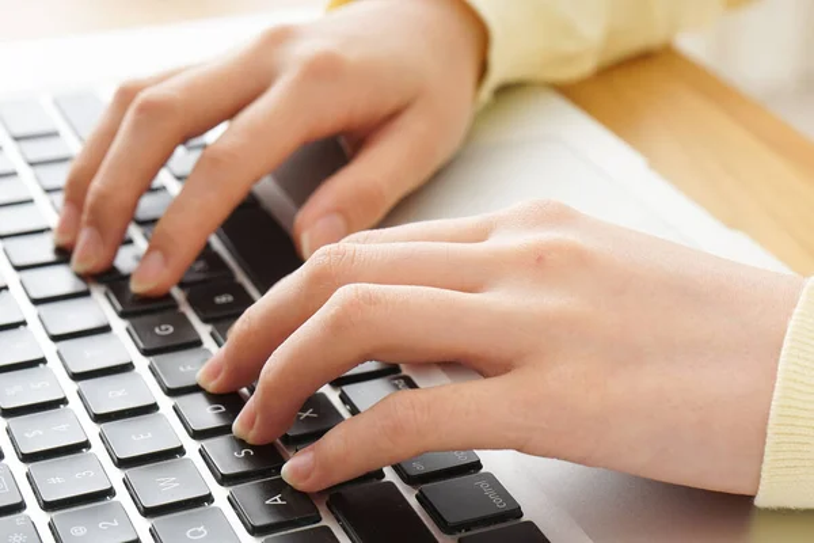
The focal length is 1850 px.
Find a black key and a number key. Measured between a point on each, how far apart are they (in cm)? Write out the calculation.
Black key: at (468, 502), depth ≈ 32.0 cm
Number key: at (69, 481), depth ≈ 32.0 cm
Gap across the image ≈ 6.9 cm
Depth gap = 32.0 − 32.0 = 0.0 cm
Total distance = √(gap across the image² + depth gap²) = √(6.9² + 0.0²) = 6.9 cm
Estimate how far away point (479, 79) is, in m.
0.47
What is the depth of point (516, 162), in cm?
43.3
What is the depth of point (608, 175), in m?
0.42
